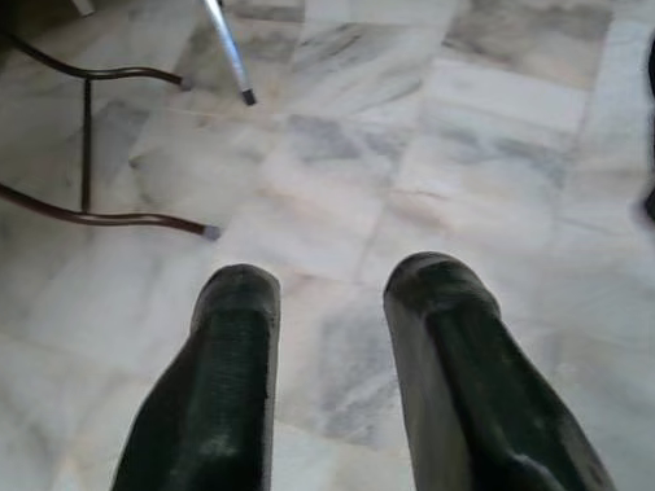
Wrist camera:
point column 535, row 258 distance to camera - 0.826 m
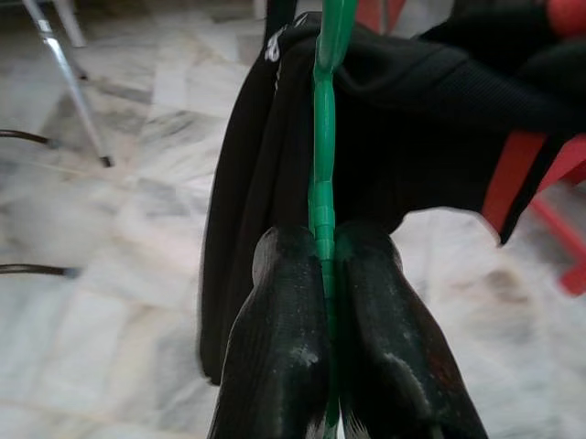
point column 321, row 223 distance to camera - 0.092 m
